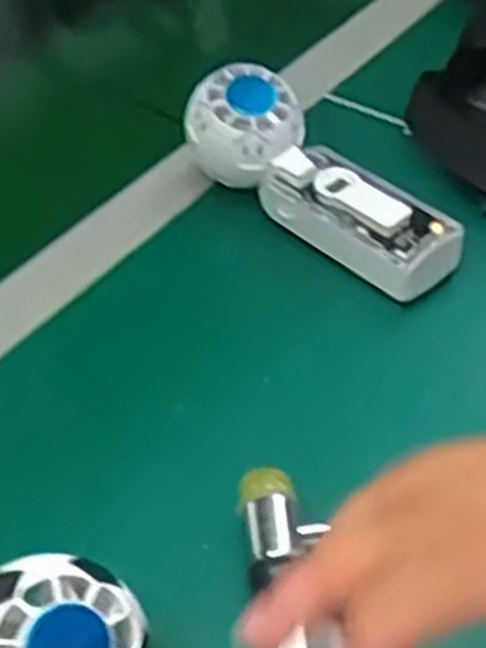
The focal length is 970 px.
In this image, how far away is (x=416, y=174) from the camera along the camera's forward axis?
57.3cm

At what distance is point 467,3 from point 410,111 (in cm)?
15.4

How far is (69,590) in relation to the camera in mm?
310

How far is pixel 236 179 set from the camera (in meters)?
0.538

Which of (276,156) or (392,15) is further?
(392,15)

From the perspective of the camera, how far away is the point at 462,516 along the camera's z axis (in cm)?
21.8

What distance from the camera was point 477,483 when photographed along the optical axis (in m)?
0.227

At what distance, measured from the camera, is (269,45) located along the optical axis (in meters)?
0.780

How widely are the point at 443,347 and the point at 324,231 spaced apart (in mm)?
88

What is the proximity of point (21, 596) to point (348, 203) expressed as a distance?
272mm

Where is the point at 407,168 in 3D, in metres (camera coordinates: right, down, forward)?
(0.098, -0.092, 0.583)

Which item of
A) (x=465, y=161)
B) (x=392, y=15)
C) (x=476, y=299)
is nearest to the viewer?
(x=476, y=299)

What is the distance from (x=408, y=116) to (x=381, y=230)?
0.122 metres

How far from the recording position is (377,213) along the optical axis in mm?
487

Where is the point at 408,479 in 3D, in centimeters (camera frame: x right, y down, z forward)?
(4.1, 3.8, 23.6)

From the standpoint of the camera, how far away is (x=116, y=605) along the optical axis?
0.314 meters

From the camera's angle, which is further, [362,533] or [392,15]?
[392,15]

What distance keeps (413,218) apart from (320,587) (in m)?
0.292

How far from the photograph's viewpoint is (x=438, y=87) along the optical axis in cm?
55.7

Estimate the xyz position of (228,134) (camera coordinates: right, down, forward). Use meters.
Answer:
(-0.007, -0.099, 0.521)

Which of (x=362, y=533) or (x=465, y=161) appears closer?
(x=362, y=533)

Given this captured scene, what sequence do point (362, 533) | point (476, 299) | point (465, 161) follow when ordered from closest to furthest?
point (362, 533) < point (476, 299) < point (465, 161)

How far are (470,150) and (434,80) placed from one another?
0.182 ft
